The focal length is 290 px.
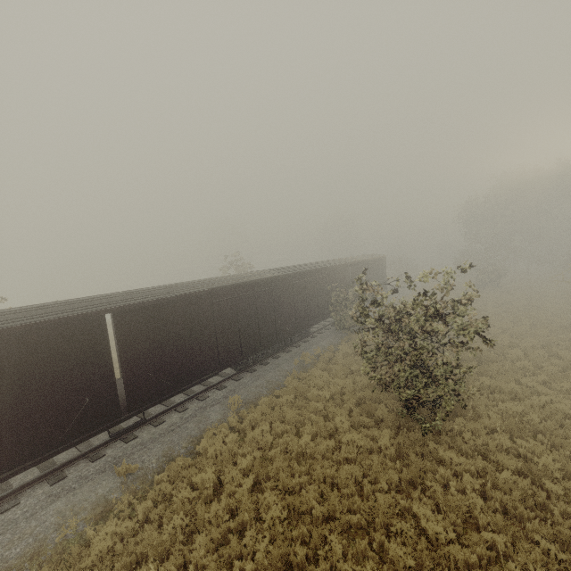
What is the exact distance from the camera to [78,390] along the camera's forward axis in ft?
26.7

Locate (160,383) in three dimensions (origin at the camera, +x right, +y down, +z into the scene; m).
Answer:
(-4.44, 3.46, 10.12)

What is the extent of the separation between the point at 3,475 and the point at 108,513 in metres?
2.66

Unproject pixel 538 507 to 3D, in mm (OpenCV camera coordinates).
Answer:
(6039, 5293, 6816)

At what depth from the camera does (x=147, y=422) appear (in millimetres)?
10789

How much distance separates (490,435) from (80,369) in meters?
12.8

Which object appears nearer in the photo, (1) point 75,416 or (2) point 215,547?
(2) point 215,547

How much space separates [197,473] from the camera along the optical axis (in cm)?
819

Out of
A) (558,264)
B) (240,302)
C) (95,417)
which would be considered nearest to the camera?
(95,417)

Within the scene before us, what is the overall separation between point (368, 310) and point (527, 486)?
5835mm

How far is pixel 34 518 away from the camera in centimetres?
725

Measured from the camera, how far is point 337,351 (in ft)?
59.3

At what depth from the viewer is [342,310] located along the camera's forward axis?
19.0m

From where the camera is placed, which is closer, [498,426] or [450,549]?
[450,549]

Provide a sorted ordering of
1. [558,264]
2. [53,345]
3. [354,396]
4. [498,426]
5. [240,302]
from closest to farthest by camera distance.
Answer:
[53,345] → [498,426] → [354,396] → [240,302] → [558,264]

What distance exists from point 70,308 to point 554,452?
47.7 ft

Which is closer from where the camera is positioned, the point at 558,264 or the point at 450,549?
the point at 450,549

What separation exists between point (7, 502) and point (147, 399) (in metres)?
3.92

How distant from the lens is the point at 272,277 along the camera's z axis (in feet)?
49.5

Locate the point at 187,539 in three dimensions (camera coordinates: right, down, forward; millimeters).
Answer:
(-2373, 6164, 6934)

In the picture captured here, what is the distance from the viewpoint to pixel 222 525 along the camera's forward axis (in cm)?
681
